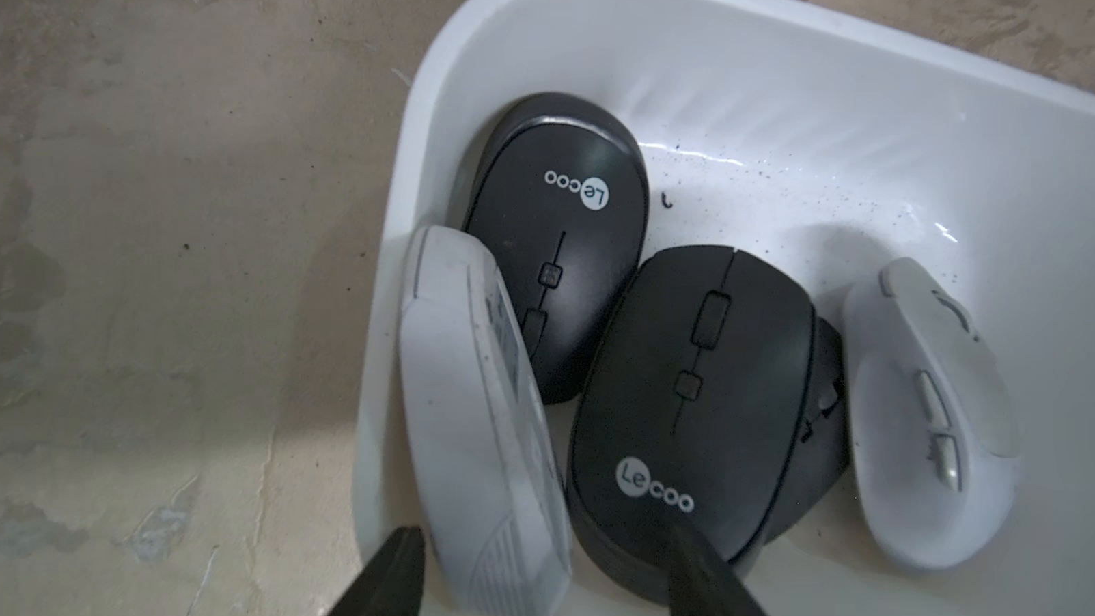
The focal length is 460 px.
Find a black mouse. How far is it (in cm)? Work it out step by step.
Pixel: (560, 199)
Edge pixels: (465, 225), (635, 268)
Size in the image = √((635 - 465)² + (268 - 225)²) = 175 px
True size ≈ 5.1 cm
Distance = focal length × true size / size in the image = 460 × 5.1 / 175 = 13.4 cm
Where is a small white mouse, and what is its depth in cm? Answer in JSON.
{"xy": [934, 427], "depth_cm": 14.4}
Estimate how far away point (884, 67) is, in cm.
12.6
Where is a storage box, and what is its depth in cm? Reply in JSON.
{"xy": [842, 145], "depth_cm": 16.7}
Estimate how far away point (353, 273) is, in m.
0.153
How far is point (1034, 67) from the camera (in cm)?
21.2
